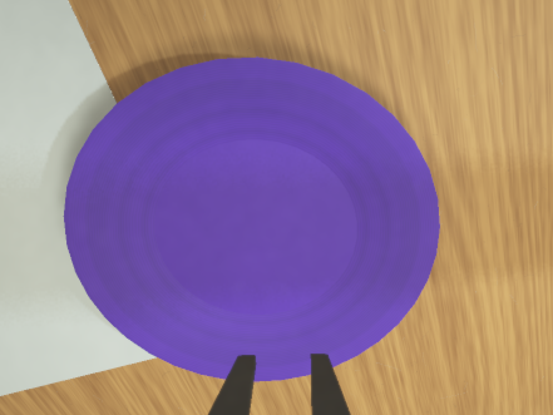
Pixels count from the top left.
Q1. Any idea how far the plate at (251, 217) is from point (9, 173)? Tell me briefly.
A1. Taking depth into account, the plate at (251, 217) and point (9, 173) are 164 mm apart.

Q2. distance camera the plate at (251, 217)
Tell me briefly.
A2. From the viewpoint of this photo, the plate at (251, 217) is 301 mm away.

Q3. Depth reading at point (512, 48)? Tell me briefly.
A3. From the lens, point (512, 48) is about 252 mm away.

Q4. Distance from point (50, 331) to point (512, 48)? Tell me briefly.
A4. Measured in 3D, the distance from point (512, 48) to point (50, 331) is 396 mm.

